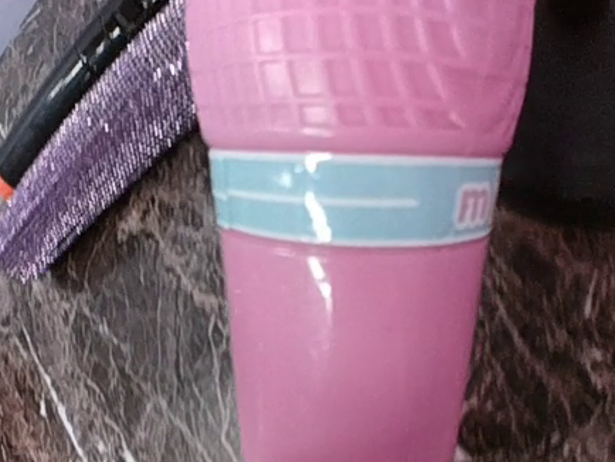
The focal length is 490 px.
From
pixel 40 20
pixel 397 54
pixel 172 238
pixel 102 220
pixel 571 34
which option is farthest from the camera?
pixel 40 20

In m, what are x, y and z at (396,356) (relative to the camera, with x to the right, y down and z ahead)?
(0.010, 0.014, 0.054)

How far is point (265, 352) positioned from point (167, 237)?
0.438 feet

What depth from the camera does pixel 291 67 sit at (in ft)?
0.161

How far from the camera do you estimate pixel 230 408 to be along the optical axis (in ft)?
0.494

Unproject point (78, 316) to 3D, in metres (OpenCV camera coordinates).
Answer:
(-0.105, 0.038, 0.203)

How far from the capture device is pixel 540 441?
10.3 centimetres

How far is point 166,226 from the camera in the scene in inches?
7.23

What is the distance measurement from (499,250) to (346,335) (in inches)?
3.19

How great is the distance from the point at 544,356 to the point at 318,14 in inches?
3.91

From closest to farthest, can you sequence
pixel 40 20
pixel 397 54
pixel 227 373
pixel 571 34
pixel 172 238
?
1. pixel 397 54
2. pixel 571 34
3. pixel 227 373
4. pixel 172 238
5. pixel 40 20

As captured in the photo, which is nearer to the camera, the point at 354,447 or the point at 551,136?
the point at 354,447

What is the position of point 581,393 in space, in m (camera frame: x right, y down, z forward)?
(0.067, 0.039, 0.101)

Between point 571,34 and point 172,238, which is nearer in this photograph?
point 571,34

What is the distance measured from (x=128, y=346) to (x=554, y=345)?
0.503ft

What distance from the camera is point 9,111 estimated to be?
0.994 ft

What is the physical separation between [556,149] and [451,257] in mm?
68

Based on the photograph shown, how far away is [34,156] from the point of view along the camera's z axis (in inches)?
8.17

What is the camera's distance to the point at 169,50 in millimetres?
149

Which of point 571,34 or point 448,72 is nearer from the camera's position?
point 448,72

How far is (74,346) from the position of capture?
201mm

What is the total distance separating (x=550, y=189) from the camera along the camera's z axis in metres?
0.103
